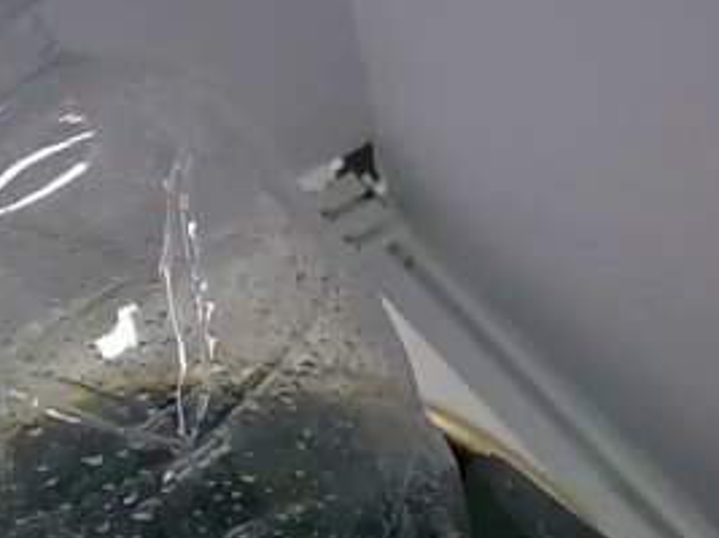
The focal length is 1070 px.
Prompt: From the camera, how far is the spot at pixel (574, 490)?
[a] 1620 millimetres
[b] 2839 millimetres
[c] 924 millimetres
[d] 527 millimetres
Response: d

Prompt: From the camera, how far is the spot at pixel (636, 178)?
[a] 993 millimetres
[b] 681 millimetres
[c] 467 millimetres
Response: c

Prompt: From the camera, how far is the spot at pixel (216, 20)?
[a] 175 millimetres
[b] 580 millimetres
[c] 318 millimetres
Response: b

